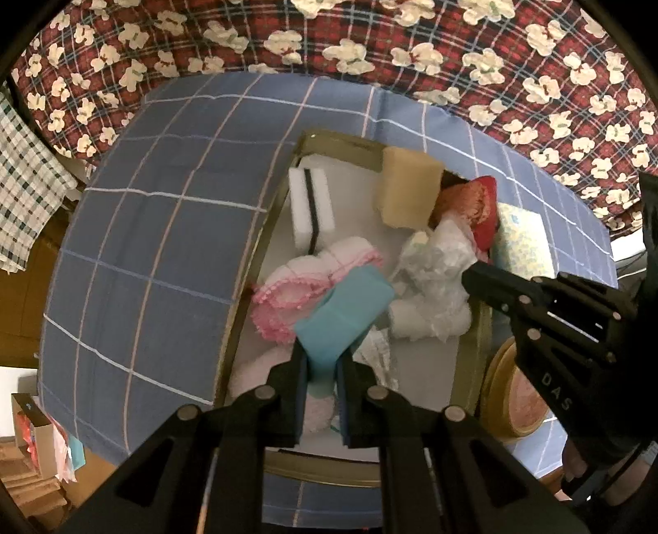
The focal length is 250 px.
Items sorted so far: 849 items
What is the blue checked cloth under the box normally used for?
Covering a table
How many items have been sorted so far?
So far, 849 items have been sorted.
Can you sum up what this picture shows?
A black gripper holds a light blue item over an open gold-rimmed box of assorted small things, set on a blue checked cloth.
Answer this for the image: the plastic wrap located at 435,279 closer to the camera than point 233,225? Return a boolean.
True
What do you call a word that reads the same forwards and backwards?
A palindrome
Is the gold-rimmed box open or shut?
Open
